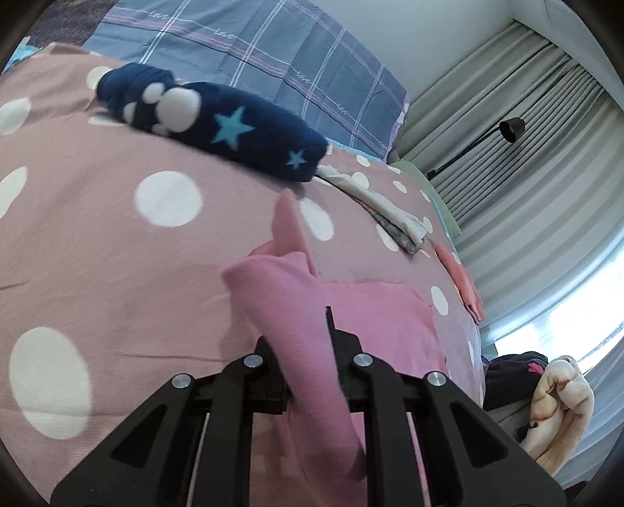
- camera to the surface at (153,377) distance pls
Reply in plain English.
- Around 4.2 inches.
- how far away is the surface at (240,427) from the camera in this shot
Reply in plain English.
- Maybe 2.0 inches.
- Distance from camera to the surface at (145,245): does it exceed 10 inches? Reply YES or NO.
- NO
- the depth at the surface at (240,117)? Reply in plain English.
- It's roughly 9.9 inches from the lens.
- What is the depth value of the surface at (284,437)? Reply in plain English.
- Close to 5.4 inches.
